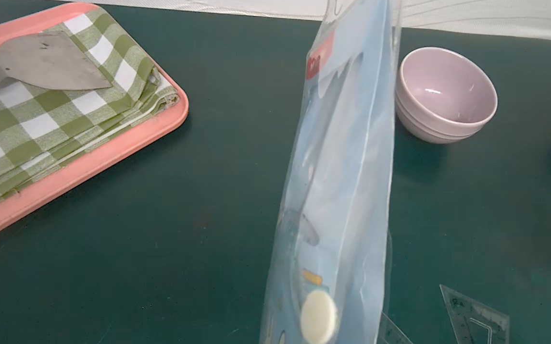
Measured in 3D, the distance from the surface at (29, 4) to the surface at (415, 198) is 514 mm.
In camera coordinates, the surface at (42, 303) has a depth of 260 mm.
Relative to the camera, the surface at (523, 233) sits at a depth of 321 mm.
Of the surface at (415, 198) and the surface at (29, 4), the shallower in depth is the surface at (415, 198).
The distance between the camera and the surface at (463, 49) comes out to 488 mm.
